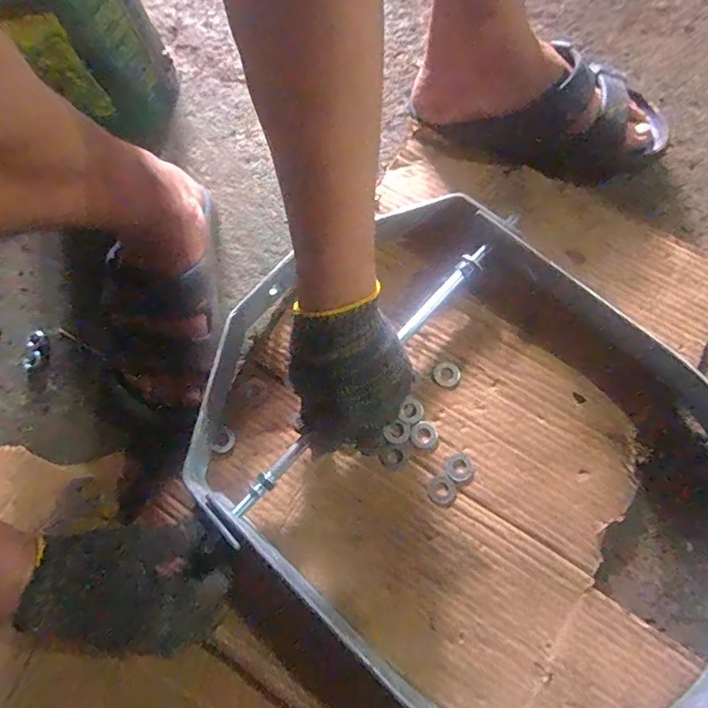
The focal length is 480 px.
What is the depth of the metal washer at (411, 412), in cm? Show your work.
Endpoints: (418, 400), (406, 423)
Actual size: about 2.5 cm
Size in the image = sqrt((418 - 406)^2 + (423 - 400)^2) = 26 px
Depth = focal length * actual size / size in the image = 480 * 2.5 / 26 = 46.2 cm
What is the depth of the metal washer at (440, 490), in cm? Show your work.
Endpoints: (442, 474), (442, 506)
Actual size: about 3.0 cm
Size in the image = 506 - 474 = 32 px
Depth = focal length * actual size / size in the image = 480 * 3.0 / 32 = 45.0 cm
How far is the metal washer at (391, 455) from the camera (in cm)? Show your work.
Endpoints: (376, 455), (405, 455)
Actual size: about 2.7 cm
Size in the image = 405 - 376 = 29 px
Depth = focal length * actual size / size in the image = 480 * 2.7 / 29 = 44.7 cm
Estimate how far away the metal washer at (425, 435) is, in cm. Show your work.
Endpoints: (409, 435), (439, 435)
Actual size: about 2.8 cm
Size in the image = 439 - 409 = 30 px
Depth = focal length * actual size / size in the image = 480 * 2.8 / 30 = 44.8 cm
